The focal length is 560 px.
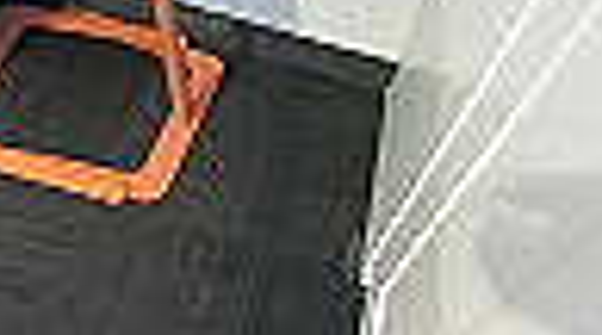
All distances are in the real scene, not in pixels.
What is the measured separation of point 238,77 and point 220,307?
589mm

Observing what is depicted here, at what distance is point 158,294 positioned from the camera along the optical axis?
1030mm

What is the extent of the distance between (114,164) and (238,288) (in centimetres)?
36.7

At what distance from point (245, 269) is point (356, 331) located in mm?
244

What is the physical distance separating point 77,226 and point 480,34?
0.803m

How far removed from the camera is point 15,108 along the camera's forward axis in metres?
1.213

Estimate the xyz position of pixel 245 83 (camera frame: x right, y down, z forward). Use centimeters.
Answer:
(-13.4, -20.5, 137.2)

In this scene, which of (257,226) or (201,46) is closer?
(257,226)

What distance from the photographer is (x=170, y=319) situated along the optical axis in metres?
1.009

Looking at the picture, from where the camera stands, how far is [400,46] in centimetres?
132.4

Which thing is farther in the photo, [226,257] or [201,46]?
[201,46]

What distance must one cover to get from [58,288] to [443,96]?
2.449ft

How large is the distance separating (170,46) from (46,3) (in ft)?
1.799

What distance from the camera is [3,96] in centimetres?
122.8

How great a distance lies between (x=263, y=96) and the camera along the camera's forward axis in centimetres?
136.0

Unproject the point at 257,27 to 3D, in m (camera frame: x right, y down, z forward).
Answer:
(-0.102, -0.338, 1.356)

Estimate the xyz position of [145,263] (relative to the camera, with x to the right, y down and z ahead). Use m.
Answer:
(-0.287, 0.180, 1.062)

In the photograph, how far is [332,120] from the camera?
1.345 metres

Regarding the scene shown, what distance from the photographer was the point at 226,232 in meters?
1.122

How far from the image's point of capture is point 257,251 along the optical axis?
1113 millimetres
